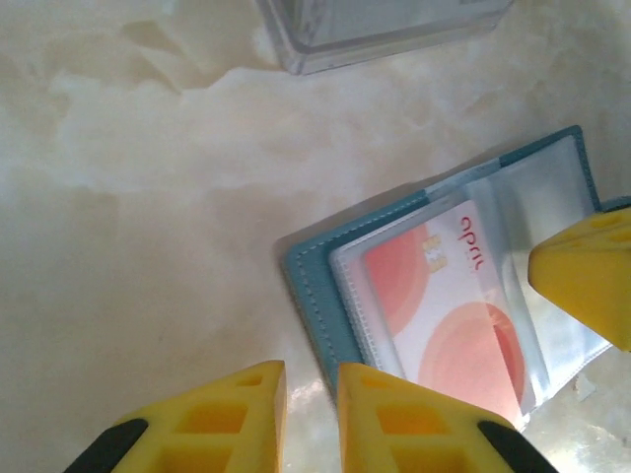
> What's the z-distance of the surface at 189,81 from the camera, in mm?
107
> Tell me the distance between the surface at 257,403 and the surface at 547,227. Answer in mm.
147
> From where this photo was taken, how far away is the surface at 71,285, in mm?
92
> Is the surface at 551,246 nearer to the camera than the surface at 547,227, or the other way round?
surface at 551,246
> in the picture how much farther away the surface at 116,393 is than the surface at 257,403
Answer in mm.
25
> How much distance separates the camera from the surface at 595,253, in mm?
118
